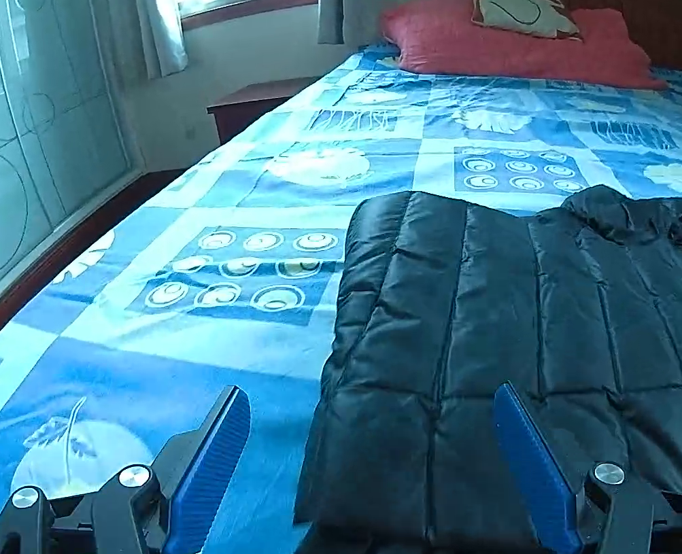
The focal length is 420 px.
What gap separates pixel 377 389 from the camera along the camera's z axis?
0.171 meters

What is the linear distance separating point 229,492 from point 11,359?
0.237 meters

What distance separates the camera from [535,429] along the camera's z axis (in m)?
0.088

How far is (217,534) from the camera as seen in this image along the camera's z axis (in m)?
0.156

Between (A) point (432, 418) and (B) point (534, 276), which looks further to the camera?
(B) point (534, 276)

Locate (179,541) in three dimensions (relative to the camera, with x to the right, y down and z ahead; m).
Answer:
(-0.031, 0.049, 0.063)

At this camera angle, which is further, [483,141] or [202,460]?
[483,141]

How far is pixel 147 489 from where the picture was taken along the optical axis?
6.9 cm

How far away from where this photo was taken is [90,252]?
0.393 metres

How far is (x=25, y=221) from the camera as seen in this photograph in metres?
1.411

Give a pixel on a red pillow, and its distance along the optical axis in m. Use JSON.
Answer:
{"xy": [504, 41], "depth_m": 0.966}

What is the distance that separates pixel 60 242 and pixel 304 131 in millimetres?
1512

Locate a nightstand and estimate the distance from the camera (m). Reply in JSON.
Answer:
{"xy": [260, 102], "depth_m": 1.367}

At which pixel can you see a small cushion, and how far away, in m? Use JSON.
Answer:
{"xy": [525, 7], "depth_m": 0.951}

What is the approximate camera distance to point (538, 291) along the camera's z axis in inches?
8.54

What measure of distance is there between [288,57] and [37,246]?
4.432 feet

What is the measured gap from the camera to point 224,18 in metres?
1.536

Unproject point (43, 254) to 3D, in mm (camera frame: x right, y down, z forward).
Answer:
(-1297, -103, 1487)

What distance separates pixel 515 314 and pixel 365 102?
2.223 ft

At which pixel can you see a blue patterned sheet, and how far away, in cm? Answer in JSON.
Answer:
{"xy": [205, 211], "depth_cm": 43.7}

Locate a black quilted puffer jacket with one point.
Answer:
(606, 334)

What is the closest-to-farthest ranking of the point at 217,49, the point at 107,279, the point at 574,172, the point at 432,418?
the point at 432,418, the point at 107,279, the point at 574,172, the point at 217,49
